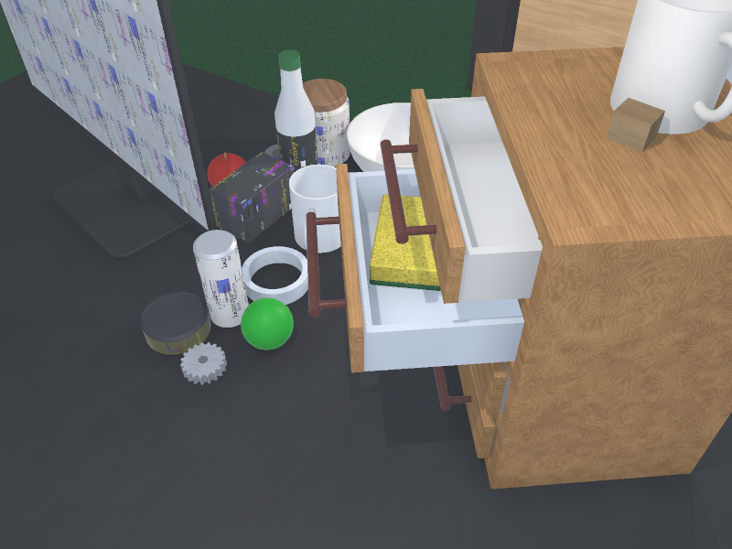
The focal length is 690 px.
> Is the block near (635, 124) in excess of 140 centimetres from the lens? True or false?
False
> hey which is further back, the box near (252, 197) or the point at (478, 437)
The box near (252, 197)
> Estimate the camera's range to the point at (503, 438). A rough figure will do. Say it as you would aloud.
Sixty-eight centimetres
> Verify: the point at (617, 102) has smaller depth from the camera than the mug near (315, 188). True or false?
True
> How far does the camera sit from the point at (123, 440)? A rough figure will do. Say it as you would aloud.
Eighty centimetres
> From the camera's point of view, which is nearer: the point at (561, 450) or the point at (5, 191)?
The point at (561, 450)
